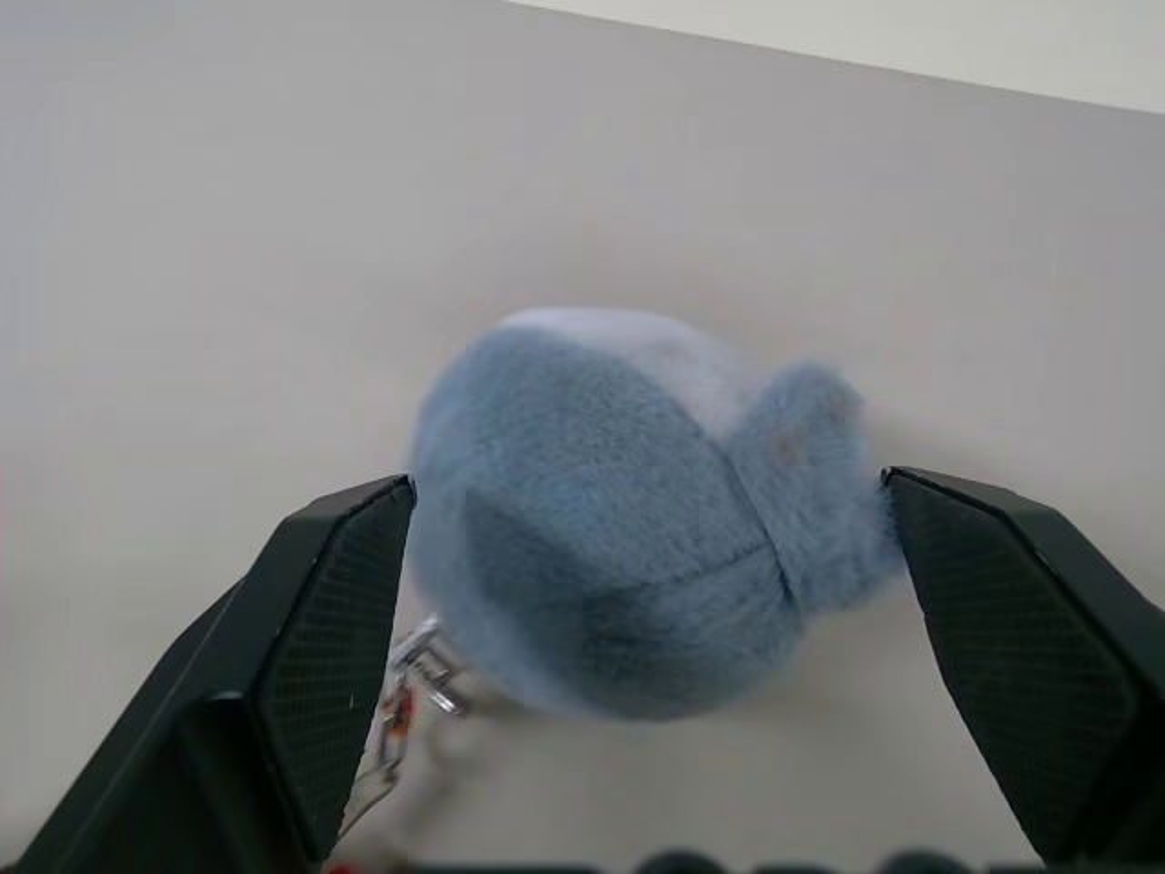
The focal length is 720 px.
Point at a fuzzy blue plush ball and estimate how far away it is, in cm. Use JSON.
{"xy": [619, 527], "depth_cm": 10.0}
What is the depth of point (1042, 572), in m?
0.070
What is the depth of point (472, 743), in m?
0.144
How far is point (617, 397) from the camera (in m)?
0.103
